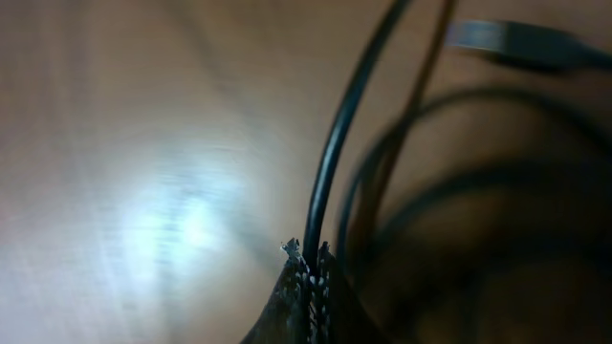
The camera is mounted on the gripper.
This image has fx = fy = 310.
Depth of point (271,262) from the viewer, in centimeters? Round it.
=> Approx. 13 centimeters
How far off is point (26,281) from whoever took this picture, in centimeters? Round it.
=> Approx. 14 centimeters
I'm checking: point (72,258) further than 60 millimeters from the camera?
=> Yes
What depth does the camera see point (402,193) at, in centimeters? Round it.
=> Approx. 12 centimeters
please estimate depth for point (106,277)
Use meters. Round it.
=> Approx. 0.14 meters
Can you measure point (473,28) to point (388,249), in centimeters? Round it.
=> Approx. 9 centimeters
